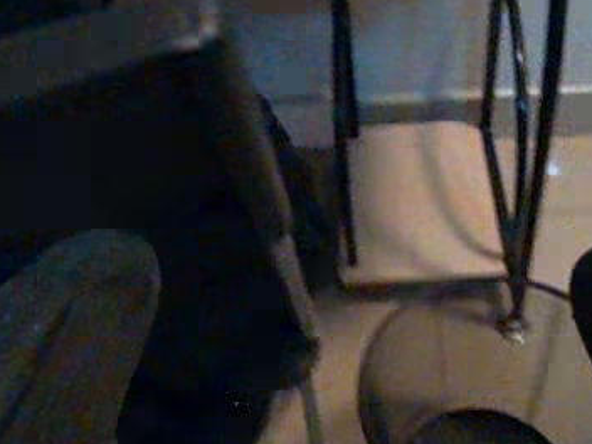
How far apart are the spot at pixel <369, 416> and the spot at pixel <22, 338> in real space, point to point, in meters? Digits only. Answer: 0.682
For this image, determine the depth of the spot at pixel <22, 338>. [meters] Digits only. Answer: 0.068
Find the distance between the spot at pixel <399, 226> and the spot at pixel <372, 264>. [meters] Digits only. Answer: 0.071
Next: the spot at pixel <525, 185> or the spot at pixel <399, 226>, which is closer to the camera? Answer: spot at pixel <525, 185>
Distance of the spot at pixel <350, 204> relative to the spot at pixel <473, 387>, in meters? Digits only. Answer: 0.269
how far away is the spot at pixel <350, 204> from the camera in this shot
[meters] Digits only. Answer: 0.876
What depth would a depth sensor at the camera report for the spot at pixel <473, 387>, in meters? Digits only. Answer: 0.813
